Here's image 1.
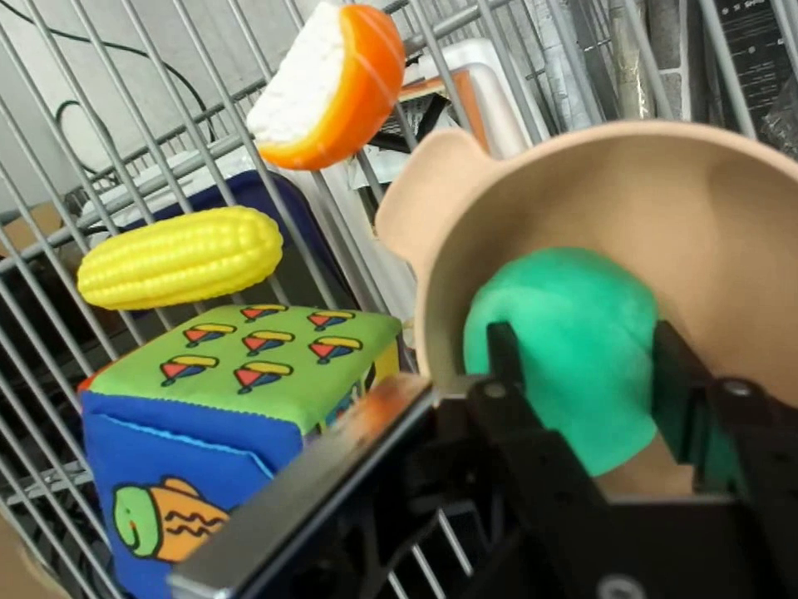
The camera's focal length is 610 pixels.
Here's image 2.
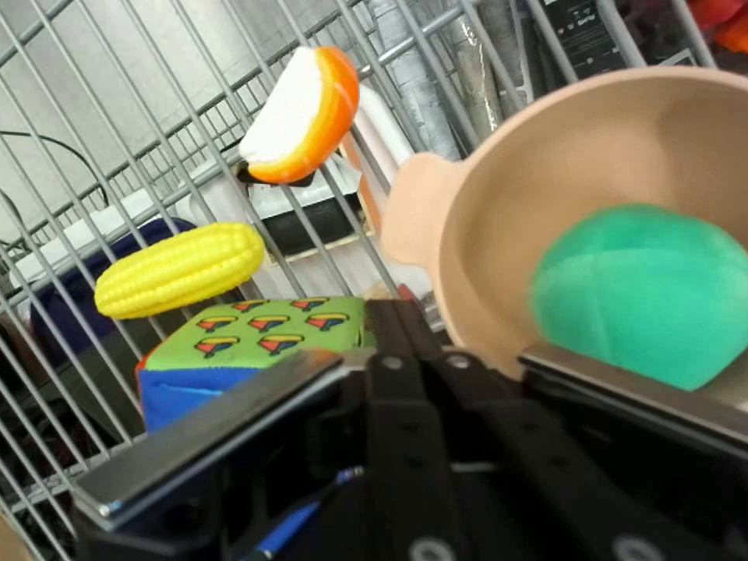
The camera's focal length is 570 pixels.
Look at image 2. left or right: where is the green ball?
right
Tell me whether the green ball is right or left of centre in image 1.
right
